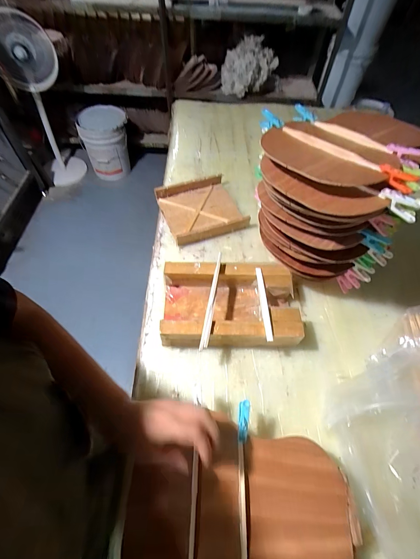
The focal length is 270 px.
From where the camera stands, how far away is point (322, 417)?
476 millimetres

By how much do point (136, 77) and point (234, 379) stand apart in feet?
8.074

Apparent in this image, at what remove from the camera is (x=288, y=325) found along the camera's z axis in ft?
1.728

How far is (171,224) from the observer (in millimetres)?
734

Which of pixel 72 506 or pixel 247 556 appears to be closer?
pixel 72 506

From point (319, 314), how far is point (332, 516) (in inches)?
13.77

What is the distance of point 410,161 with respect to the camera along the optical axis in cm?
43.2

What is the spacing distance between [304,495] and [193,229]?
561 mm

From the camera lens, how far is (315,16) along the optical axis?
1.287 metres

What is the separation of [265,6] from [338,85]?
1.970ft

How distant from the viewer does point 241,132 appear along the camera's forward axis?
41.04 inches

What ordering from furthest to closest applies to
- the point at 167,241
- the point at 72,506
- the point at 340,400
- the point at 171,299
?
the point at 167,241 > the point at 171,299 > the point at 340,400 > the point at 72,506

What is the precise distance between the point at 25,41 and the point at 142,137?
910 millimetres

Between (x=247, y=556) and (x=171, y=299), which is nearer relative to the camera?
(x=247, y=556)

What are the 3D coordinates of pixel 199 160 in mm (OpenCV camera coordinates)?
(-37, -407, 932)

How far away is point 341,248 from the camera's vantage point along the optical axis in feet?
1.538

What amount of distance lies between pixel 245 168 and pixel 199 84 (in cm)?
102.6

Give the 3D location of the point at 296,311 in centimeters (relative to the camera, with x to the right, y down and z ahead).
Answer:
(17.3, 6.5, 54.6)

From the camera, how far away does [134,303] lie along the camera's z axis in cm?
241.6

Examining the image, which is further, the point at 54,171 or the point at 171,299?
the point at 54,171

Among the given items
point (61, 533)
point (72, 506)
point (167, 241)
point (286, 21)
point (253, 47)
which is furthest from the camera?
point (253, 47)

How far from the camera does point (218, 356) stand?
0.546 meters

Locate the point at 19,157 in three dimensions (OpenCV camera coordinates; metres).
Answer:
(-1.268, -0.812, 1.820)
